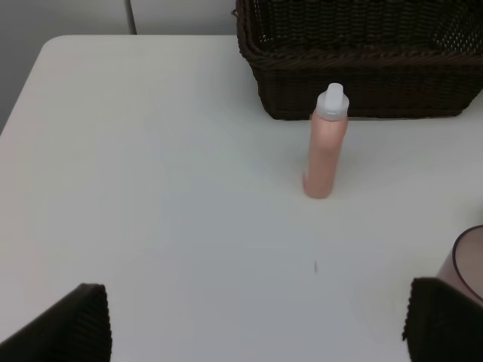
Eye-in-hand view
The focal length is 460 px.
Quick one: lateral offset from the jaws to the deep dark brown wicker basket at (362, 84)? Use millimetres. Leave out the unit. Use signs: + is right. 124
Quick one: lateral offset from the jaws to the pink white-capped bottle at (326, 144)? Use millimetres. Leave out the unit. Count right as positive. 70
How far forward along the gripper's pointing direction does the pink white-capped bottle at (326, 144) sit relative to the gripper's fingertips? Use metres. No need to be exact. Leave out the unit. 0.29
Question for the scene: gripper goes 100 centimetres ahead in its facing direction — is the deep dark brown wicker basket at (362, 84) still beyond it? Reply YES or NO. NO
